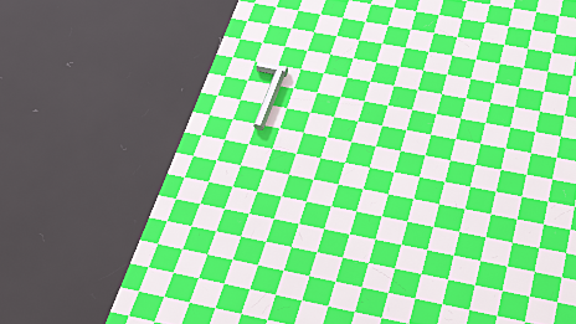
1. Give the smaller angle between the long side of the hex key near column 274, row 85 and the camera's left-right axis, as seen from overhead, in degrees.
72°
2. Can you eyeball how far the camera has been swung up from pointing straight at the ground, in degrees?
32°
